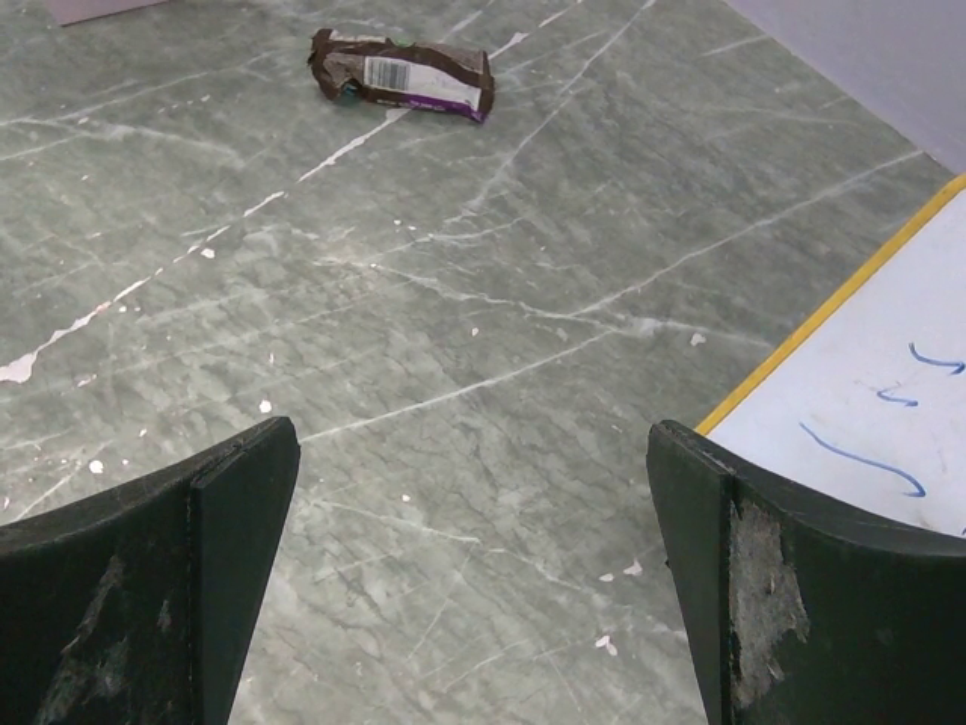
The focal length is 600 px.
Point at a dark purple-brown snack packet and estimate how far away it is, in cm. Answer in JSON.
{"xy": [430, 76], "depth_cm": 41.0}
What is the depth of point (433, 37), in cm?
45.5
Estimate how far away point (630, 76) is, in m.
0.452
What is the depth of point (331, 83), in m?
0.409
